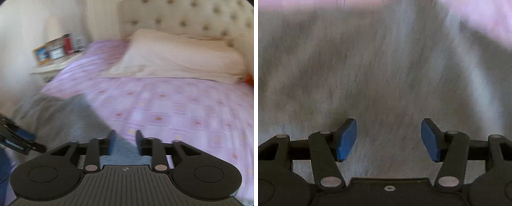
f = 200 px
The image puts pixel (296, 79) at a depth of 16.7 cm.
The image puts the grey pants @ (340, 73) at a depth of 17.3 cm.
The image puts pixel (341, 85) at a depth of 17.0 cm.
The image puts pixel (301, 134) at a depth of 15.3 cm.
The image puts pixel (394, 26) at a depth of 18.8 cm.
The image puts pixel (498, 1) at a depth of 22.2 cm.
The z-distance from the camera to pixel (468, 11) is 20.9 cm.
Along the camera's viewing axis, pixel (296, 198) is 5.5 cm out.
